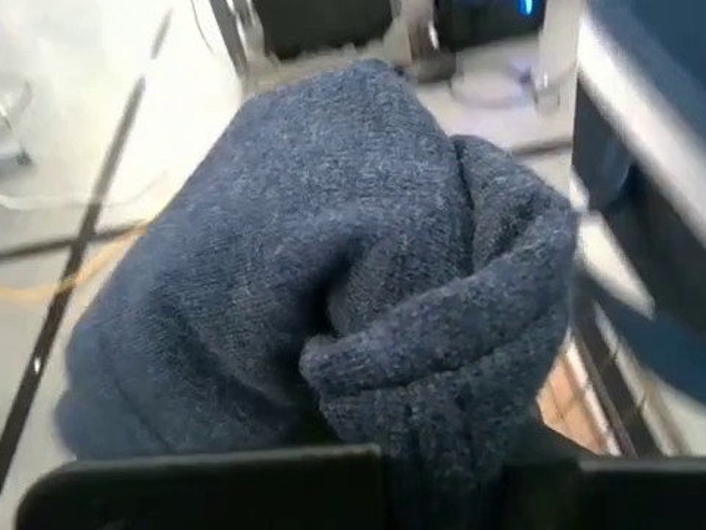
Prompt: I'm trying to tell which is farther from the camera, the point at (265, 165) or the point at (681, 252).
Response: the point at (681, 252)

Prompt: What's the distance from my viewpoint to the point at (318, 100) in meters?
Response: 0.10 metres

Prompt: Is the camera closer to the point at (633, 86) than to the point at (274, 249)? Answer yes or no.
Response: no

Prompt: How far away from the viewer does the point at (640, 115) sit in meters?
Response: 0.17 metres

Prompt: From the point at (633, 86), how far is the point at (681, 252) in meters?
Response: 0.06 metres

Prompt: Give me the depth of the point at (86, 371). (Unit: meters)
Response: 0.10 metres

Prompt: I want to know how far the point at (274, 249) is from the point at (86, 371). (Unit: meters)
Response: 0.05 metres

